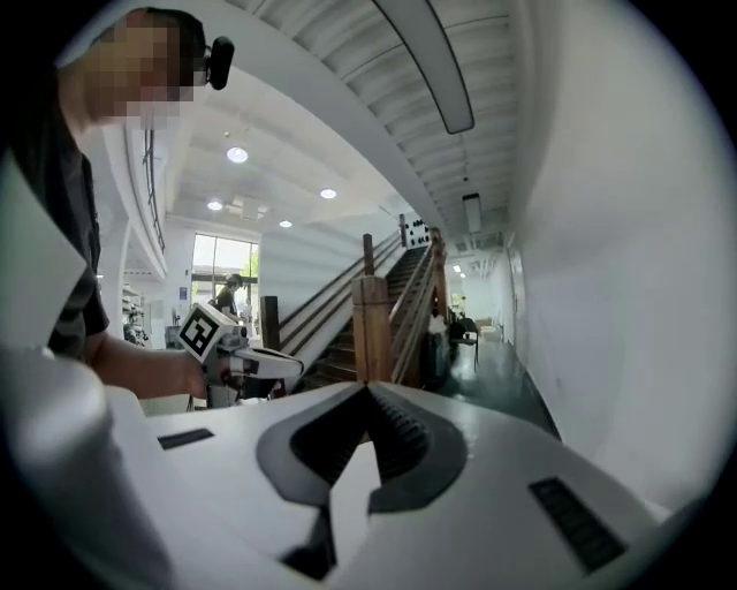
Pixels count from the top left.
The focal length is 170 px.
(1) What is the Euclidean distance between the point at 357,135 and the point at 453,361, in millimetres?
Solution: 3648
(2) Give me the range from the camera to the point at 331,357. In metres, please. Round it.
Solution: 2.32
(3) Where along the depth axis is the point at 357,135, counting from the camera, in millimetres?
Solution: 1055
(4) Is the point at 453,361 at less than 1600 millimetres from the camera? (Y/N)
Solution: N
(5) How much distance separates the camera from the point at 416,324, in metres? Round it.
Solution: 1.73
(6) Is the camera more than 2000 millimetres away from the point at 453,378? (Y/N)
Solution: Y
